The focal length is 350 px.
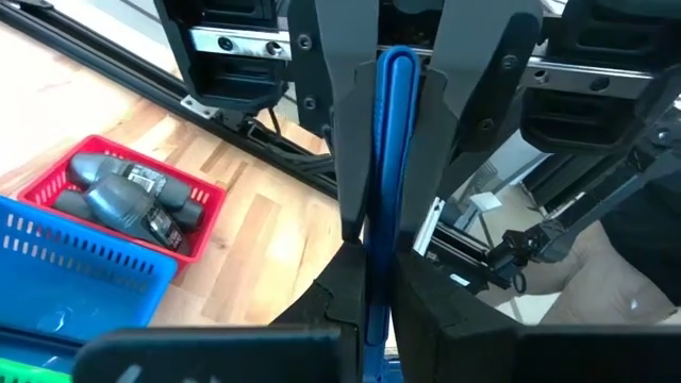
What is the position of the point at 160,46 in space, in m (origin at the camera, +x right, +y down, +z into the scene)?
(-0.354, -0.287, 0.659)

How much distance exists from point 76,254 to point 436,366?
351mm

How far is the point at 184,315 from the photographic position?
1.124 ft

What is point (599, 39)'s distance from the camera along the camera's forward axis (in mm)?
125

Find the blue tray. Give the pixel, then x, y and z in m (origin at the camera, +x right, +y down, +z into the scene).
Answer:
[86, 261], at (-0.231, 0.060, 0.306)

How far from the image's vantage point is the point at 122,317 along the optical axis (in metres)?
0.31

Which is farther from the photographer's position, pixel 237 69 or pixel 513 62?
pixel 237 69

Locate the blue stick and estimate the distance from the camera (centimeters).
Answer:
(394, 160), 9.3 centimeters

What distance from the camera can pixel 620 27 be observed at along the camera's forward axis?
0.394 ft

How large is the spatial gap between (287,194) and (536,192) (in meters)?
3.59

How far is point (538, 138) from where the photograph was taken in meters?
0.15

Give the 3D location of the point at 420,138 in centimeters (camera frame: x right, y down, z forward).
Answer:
(2.2, -1.6, 9.8)

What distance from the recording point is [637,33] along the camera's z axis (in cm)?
12.1

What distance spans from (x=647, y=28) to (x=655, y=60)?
14 mm

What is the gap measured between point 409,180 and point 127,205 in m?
0.29

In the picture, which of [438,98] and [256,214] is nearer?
[438,98]

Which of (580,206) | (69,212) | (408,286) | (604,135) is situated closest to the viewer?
(408,286)

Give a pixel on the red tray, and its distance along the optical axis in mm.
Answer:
[208,213], 401 mm

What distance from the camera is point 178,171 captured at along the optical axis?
0.39 metres

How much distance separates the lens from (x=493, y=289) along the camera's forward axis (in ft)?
2.54
